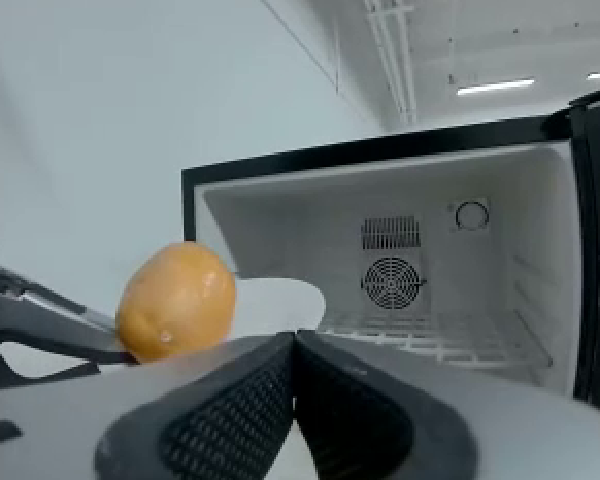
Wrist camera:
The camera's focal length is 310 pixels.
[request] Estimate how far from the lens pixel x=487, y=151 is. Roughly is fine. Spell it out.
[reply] Twenty-one centimetres.
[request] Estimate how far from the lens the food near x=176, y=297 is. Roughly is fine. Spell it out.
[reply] Eighteen centimetres.
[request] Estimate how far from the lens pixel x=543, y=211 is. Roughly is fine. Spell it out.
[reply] Twenty-four centimetres.
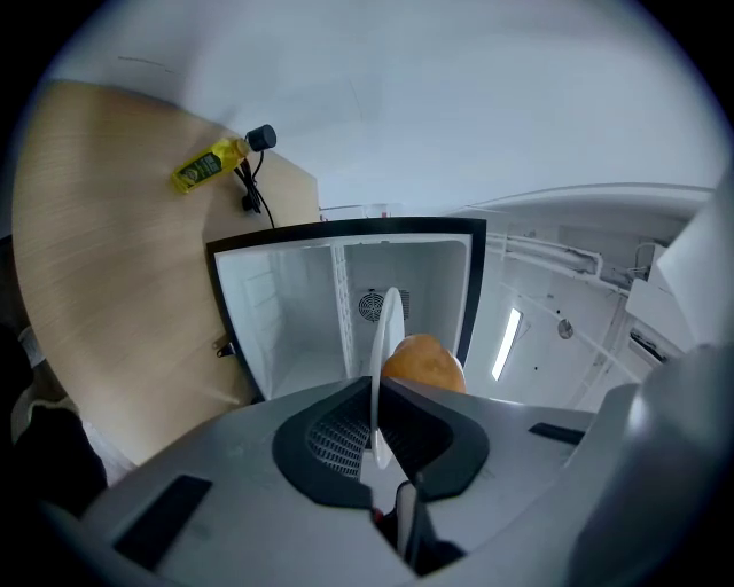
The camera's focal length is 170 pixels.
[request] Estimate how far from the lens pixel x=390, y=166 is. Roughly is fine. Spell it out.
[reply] Sixty-eight centimetres.
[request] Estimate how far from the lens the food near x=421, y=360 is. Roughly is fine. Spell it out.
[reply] Eleven centimetres.
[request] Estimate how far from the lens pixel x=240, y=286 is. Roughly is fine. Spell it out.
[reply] Thirty centimetres.
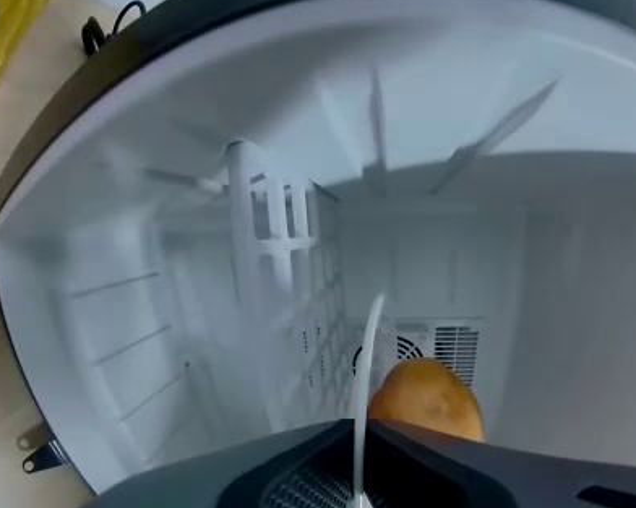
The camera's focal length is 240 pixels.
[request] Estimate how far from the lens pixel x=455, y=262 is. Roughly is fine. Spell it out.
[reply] Twenty-one centimetres.
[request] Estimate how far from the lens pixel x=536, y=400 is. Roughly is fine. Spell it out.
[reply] Fourteen centimetres.
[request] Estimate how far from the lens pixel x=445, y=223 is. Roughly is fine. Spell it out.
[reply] Twenty-one centimetres.
